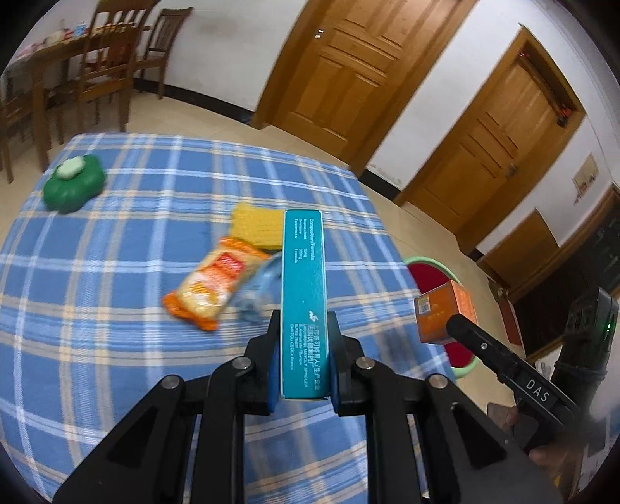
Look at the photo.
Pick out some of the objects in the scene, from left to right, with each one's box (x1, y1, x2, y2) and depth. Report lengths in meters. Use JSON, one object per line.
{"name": "orange snack package", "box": [162, 237, 270, 330], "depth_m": 0.174}
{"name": "yellow sponge", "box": [229, 203, 284, 250], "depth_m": 0.246}
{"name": "blue plastic object", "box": [231, 252, 282, 323], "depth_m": 0.198}

